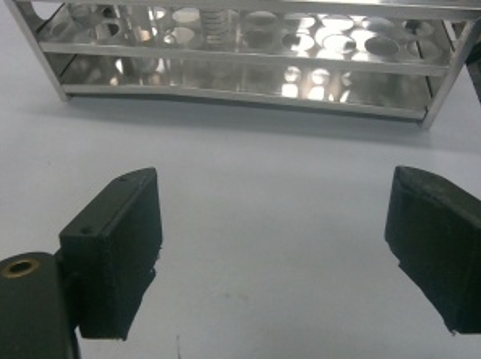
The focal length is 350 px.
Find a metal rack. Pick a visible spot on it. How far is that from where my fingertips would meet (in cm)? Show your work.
Where the fingertips would meet: at (276, 214), depth ~ 11.2 cm
Metal rack: at (365, 57), depth ~ 18.7 cm
Forward = object depth - fingertip depth = 18.7 - 11.2 = 7.5 cm
Right of the fingertips ~ 5.3 cm
Down from the fingertips ~ -7.9 cm
Total distance = sqrt(forward**2 + right**2 + down**2) = sqrt(7.5**2 + 5.3**2 + (-7.9)**2) = 12.1 cm
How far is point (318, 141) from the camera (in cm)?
21.3
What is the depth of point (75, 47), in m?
0.202
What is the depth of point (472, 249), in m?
0.070
